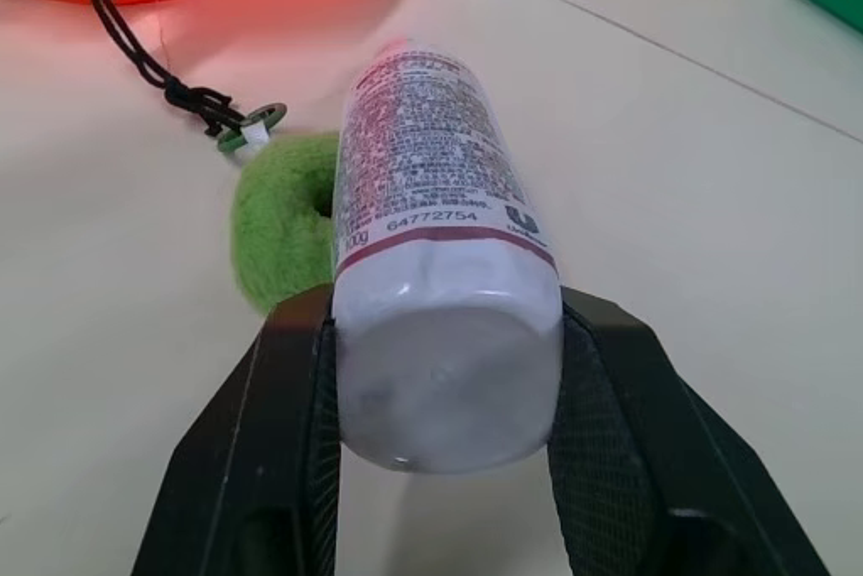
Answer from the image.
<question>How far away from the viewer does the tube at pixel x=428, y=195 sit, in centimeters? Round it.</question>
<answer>~9 cm</answer>
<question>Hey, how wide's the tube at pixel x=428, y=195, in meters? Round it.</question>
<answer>~0.03 m</answer>
